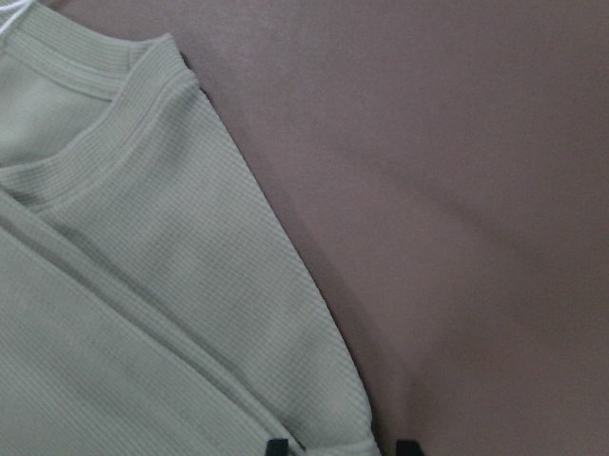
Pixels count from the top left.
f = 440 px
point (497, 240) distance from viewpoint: 16.1 centimetres
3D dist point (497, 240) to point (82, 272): 16.2 centimetres
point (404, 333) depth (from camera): 16.3 centimetres
